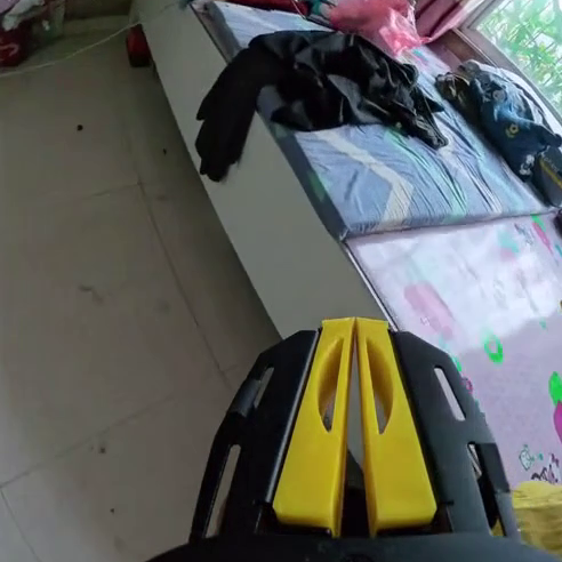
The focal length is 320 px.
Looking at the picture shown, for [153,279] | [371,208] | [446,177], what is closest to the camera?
[371,208]

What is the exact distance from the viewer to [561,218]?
4.949 feet

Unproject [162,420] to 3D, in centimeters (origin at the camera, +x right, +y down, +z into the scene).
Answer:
(-42.9, 45.7, 103.2)

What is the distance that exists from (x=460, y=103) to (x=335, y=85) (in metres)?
1.101

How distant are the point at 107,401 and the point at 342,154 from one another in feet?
3.425

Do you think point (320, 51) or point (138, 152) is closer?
point (320, 51)

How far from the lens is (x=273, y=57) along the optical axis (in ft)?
2.655

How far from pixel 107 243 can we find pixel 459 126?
5.366 ft

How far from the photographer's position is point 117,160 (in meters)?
1.478

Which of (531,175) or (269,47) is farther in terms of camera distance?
(531,175)

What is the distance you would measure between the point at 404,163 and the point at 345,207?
0.340 metres

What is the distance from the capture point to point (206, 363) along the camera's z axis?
118.2 centimetres

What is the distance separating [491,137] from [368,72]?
1029mm

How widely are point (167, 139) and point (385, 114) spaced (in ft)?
3.973

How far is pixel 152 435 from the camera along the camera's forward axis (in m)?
0.997

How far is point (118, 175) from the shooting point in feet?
4.733

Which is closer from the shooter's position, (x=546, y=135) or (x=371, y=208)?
(x=371, y=208)

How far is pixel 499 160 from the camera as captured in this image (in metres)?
1.345

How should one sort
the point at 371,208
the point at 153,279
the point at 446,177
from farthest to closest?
1. the point at 153,279
2. the point at 446,177
3. the point at 371,208

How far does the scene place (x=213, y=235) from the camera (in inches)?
57.67

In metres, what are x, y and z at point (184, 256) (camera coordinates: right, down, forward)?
(-0.409, -0.107, 1.367)

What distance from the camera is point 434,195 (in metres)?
0.822

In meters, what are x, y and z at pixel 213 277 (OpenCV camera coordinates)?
(-0.286, -0.020, 1.368)
